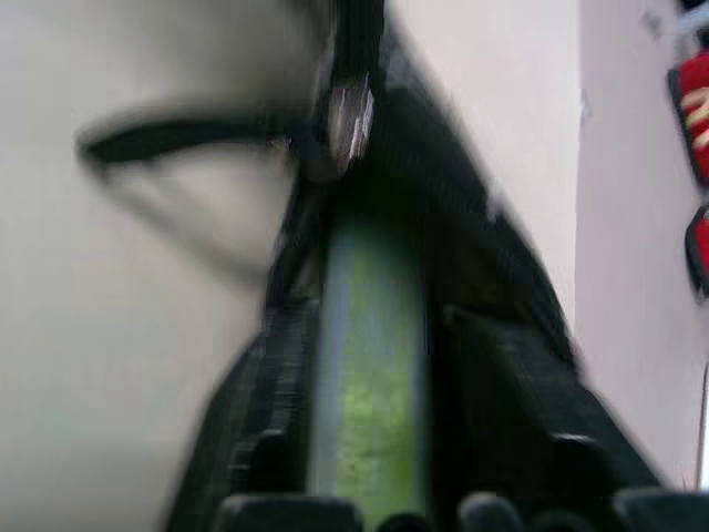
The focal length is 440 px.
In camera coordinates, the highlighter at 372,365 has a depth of 10cm.
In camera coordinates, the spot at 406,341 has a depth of 10cm.
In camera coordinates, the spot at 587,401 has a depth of 6cm.
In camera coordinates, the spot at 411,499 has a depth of 8cm.
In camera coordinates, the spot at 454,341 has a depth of 10cm.
